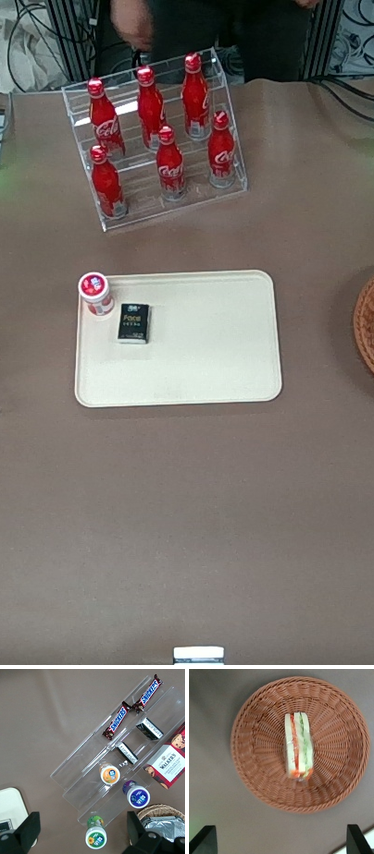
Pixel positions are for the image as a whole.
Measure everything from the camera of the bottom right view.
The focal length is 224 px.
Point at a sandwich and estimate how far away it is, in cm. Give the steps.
Pixel: (298, 746)
Edges: (285, 746), (312, 745)
Apparent span = √((312 − 285)² + (746 − 745)²) = 27 px
True span ≈ 5.1 cm
Distance = focal length × true span / apparent span = 224 × 5.1 / 27 = 42.3 cm
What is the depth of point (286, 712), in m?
0.49
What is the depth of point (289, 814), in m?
0.57
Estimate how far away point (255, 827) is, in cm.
58.5
